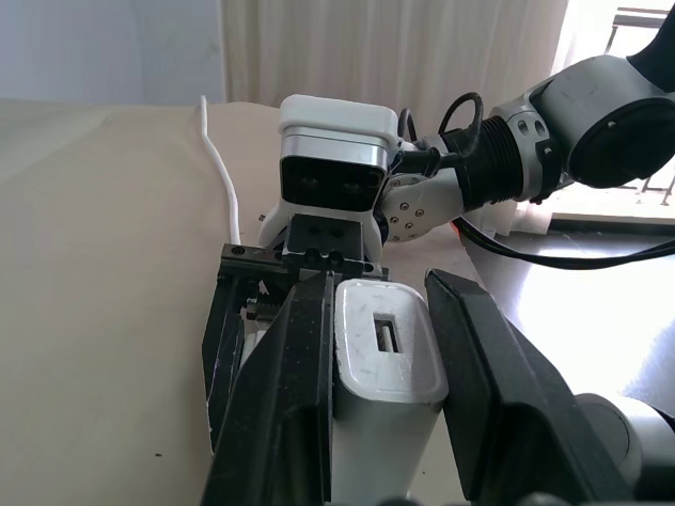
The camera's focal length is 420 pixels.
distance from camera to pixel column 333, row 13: 1.33 metres
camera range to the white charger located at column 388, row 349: 0.09 metres
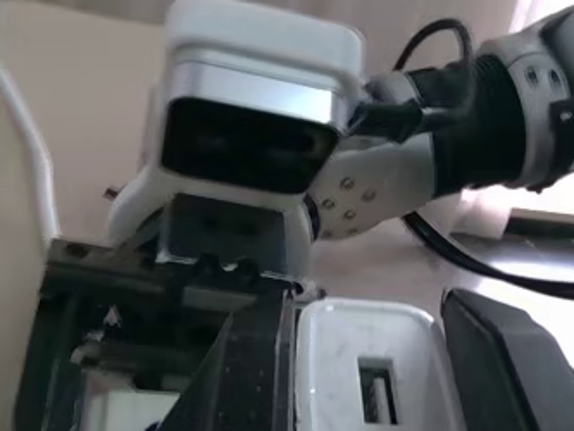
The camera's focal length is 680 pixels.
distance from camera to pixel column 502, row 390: 0.07 metres
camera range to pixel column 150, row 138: 0.20 metres
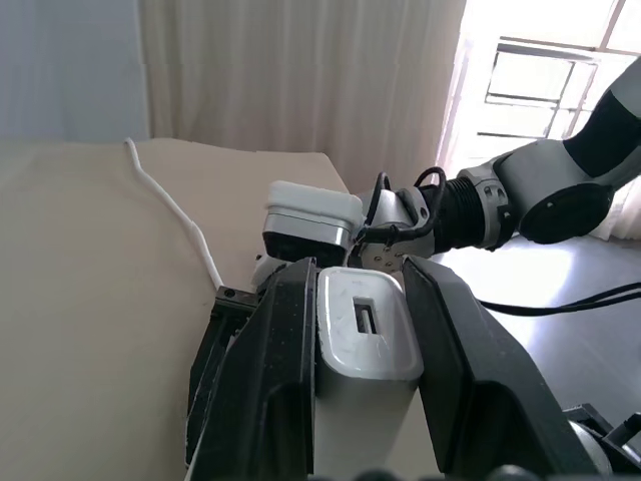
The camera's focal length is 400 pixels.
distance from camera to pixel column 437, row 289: 0.08 metres
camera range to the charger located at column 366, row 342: 0.08 metres
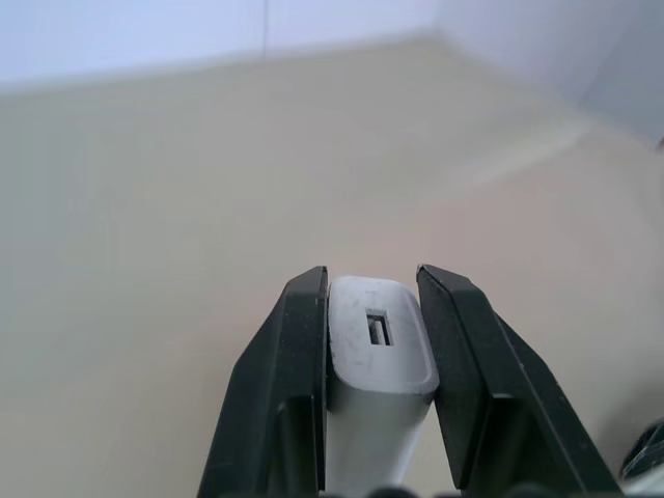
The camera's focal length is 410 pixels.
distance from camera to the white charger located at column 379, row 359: 0.08 metres
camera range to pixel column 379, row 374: 0.08 metres
